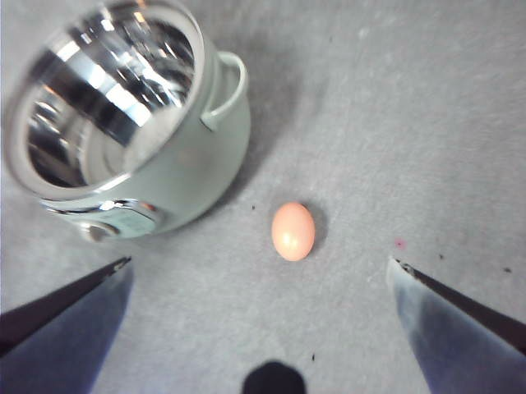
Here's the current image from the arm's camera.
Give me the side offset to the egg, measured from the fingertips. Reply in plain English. With respect to the gripper tips, the lateral displacement of the egg is 0.024 m right.
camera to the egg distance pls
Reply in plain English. The depth of the egg is 0.352 m.
